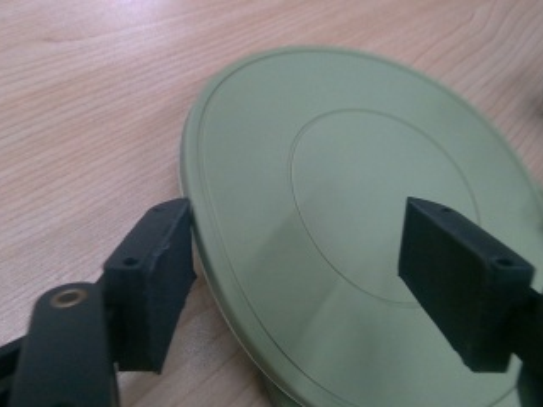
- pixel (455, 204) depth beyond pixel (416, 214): 0.055 m.
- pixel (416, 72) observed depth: 0.183 m.
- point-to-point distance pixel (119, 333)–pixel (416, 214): 0.073 m.
